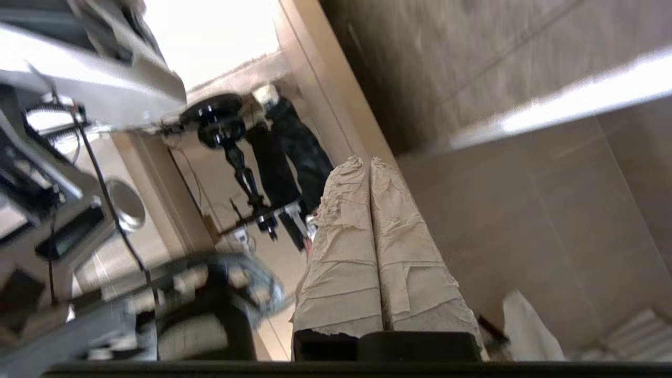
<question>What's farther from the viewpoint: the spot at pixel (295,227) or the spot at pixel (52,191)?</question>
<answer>the spot at pixel (295,227)</answer>
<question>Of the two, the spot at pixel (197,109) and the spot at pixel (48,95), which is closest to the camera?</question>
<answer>the spot at pixel (48,95)</answer>
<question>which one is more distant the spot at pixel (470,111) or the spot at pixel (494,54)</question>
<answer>the spot at pixel (470,111)</answer>
